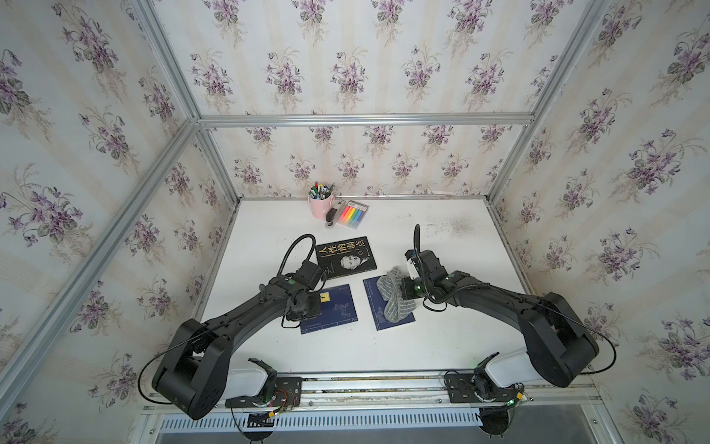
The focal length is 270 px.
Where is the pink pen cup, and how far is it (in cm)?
(320, 207), 112.7 cm
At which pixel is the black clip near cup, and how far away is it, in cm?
(329, 223), 112.7 cm
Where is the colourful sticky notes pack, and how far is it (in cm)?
(352, 214), 116.5 cm
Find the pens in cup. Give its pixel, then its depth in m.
(318, 191), 1.128 m
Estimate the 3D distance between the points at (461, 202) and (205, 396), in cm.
116.4
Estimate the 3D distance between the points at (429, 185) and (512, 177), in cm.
34.4
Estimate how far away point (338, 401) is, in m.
0.74
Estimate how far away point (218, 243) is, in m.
1.14
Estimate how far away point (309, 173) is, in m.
1.19
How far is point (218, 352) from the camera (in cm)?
41.3
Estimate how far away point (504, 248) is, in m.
1.08
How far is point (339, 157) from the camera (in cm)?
113.8
